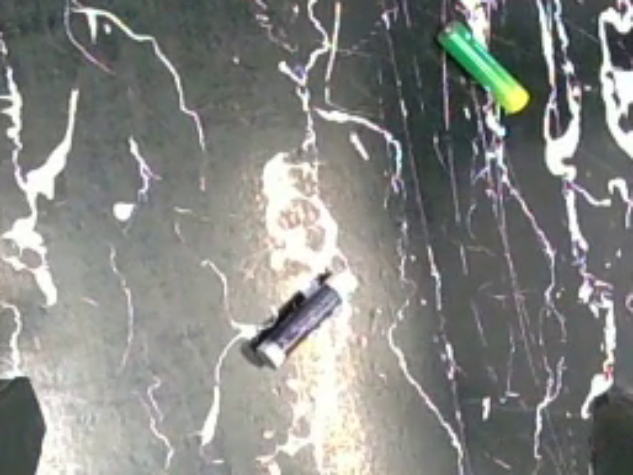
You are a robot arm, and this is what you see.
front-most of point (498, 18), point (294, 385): Point (294, 385).
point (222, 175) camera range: 31.5 cm.
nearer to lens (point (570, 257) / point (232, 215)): Point (232, 215).
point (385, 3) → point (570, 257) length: 13.1 cm.
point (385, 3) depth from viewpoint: 35.1 cm.
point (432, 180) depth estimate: 36.0 cm.
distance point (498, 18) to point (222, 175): 13.7 cm.
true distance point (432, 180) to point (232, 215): 8.4 cm.
